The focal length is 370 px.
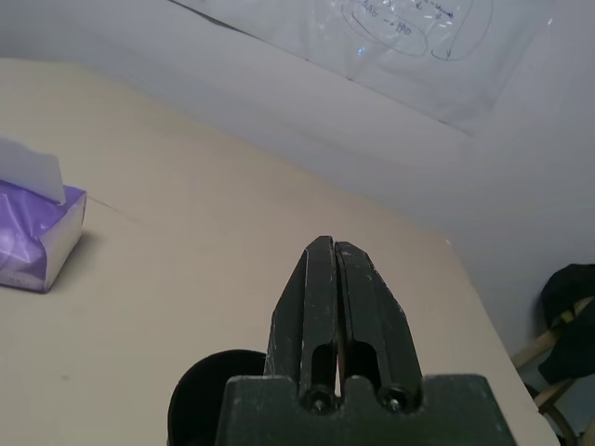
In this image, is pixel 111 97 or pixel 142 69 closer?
pixel 111 97

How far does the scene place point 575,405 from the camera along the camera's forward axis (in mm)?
1578

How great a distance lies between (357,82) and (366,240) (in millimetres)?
752

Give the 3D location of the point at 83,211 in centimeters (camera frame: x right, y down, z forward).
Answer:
(-21.5, -1.0, 36.5)

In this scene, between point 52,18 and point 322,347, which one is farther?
point 52,18

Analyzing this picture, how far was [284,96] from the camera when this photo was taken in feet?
4.481

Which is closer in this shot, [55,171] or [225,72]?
[55,171]

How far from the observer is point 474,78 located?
1.229 metres

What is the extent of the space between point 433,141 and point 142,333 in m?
1.252

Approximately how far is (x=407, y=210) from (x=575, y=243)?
631 mm

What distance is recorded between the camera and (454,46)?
1.206 m

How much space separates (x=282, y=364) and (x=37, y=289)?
0.326 metres

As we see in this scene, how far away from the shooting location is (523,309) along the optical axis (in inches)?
58.69

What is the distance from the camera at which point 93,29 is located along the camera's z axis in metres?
1.414

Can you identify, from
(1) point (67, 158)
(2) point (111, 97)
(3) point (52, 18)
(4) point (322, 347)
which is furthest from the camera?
(3) point (52, 18)

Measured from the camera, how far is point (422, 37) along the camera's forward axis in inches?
47.78

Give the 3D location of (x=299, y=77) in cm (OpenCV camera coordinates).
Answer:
(1.7, -52.8, 133.1)

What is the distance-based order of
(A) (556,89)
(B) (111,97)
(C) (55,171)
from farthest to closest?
(A) (556,89), (B) (111,97), (C) (55,171)

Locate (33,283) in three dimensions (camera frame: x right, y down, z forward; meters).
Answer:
(-0.225, 0.054, 0.308)

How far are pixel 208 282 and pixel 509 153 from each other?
126.2 centimetres

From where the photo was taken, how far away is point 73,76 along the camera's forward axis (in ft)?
3.138

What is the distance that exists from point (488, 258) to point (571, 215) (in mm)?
321

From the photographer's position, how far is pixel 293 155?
1.441 meters
